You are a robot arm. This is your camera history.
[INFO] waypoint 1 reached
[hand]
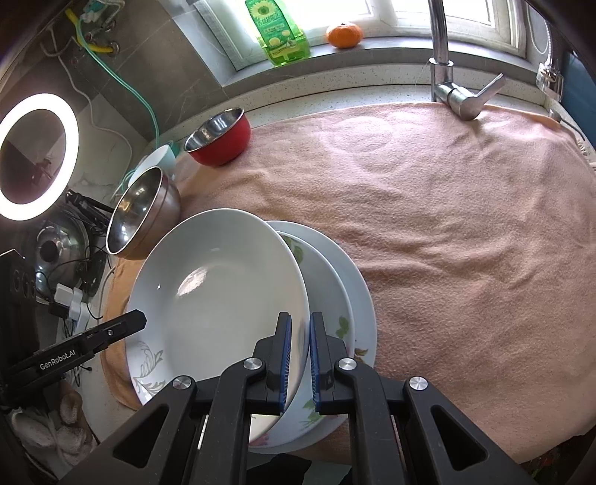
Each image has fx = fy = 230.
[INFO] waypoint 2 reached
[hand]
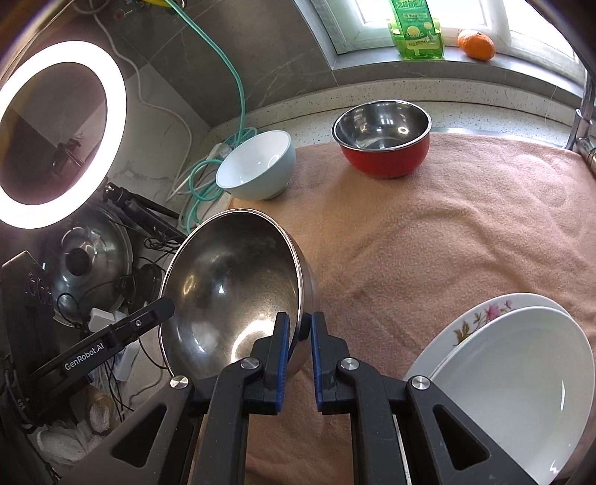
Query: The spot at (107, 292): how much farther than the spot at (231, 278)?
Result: 217 millimeters
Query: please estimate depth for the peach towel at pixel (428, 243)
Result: 187 millimeters
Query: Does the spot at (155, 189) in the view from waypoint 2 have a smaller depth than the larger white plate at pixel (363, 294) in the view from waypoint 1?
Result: no
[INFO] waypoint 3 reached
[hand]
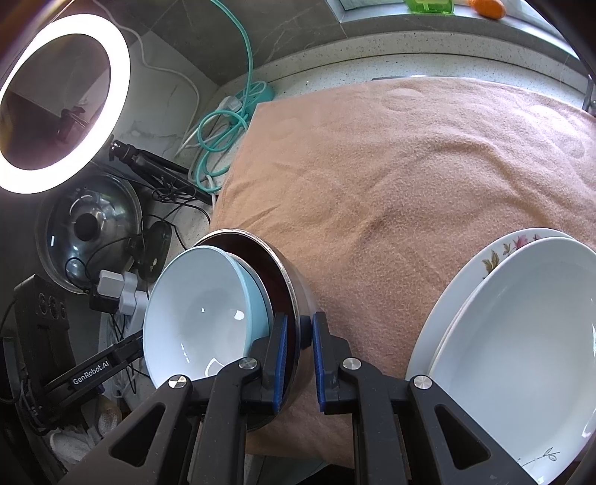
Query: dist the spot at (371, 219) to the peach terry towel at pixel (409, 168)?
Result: 62 millimeters
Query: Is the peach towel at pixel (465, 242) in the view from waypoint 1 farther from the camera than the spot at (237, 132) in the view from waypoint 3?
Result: no
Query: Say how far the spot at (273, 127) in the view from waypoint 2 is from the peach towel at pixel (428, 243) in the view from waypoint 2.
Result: 431 millimeters
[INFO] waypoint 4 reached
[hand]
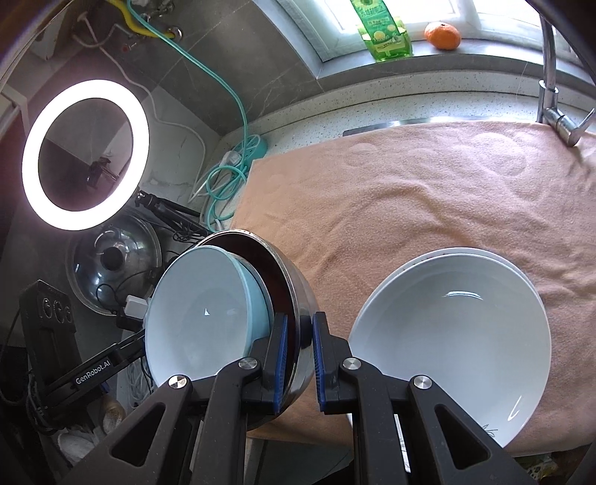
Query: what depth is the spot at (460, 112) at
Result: 273 millimeters
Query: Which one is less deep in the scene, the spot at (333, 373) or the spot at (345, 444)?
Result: the spot at (333, 373)
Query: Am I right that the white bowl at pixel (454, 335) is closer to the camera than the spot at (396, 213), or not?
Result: yes
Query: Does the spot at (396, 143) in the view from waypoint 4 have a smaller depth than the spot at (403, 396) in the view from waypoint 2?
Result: no
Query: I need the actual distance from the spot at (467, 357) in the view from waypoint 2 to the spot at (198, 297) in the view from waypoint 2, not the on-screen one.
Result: 211 millimeters
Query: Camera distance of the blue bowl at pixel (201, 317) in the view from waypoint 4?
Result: 154 millimeters
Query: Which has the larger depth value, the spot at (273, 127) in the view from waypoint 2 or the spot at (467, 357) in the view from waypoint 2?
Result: the spot at (273, 127) in the view from waypoint 2
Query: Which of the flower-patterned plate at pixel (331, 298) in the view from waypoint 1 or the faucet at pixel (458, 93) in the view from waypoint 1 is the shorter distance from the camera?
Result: the flower-patterned plate
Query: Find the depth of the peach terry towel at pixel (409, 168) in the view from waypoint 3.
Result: 176 millimeters
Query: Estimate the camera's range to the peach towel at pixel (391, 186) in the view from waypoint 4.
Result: 259 millimeters
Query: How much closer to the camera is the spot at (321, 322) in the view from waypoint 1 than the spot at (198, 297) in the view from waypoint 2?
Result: 80 millimeters
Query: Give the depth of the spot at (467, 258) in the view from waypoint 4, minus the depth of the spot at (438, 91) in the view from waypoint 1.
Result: -71 millimeters
